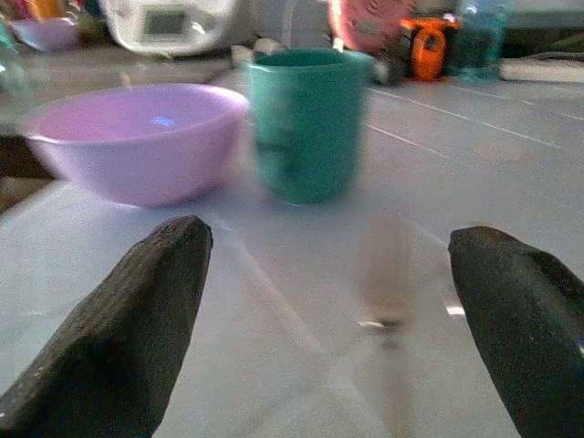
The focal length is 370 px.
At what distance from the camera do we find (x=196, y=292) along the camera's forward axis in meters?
0.089

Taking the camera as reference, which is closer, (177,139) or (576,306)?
(576,306)

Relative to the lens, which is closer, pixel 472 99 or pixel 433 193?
pixel 433 193

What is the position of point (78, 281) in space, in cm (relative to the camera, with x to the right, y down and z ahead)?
(-11.2, 3.5, 19.1)

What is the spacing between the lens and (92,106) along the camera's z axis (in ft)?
0.939

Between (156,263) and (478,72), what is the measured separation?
0.636 m

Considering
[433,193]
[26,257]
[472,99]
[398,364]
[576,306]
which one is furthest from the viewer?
[472,99]

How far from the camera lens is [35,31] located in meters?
0.877

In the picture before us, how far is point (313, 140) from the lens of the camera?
0.731 ft

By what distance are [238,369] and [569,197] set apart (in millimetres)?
256

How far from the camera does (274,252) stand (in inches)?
8.31

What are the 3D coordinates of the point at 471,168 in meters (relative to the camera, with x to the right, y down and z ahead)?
(0.148, -0.038, 0.304)

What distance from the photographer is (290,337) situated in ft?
0.520

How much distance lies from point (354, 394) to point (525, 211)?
0.607 feet

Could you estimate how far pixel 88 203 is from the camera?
0.262 metres

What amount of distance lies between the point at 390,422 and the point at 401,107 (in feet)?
1.331

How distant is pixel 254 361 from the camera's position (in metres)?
0.148

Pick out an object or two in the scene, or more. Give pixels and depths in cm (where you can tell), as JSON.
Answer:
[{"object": "blurred spoon", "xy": [387, 292], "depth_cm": 18.0}, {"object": "lilac bowl", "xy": [131, 138]}]
